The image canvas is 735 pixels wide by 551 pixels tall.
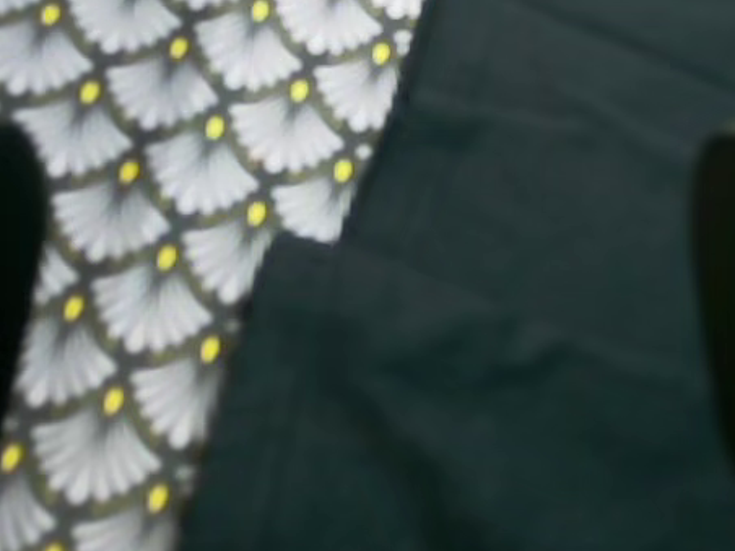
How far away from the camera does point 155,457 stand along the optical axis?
0.761ft

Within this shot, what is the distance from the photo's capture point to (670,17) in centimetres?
27.7

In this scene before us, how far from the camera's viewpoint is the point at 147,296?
0.784ft

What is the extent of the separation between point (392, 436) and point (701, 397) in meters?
0.092

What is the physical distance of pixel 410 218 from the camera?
0.833ft

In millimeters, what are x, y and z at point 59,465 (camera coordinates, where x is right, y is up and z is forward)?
(-78, -48, 227)

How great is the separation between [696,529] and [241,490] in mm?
126

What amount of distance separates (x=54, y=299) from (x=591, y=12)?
182 millimetres

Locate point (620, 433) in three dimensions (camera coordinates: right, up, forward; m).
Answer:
(0.071, -0.044, 0.250)

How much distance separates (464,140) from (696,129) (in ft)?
0.245

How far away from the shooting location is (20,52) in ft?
0.814

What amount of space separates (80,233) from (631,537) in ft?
0.563

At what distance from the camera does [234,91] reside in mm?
254

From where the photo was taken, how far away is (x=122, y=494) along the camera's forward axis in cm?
22.9

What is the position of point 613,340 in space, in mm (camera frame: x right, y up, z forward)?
(71, -19, 255)

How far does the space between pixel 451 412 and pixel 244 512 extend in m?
0.061

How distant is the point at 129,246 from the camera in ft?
0.790

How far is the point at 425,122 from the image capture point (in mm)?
261
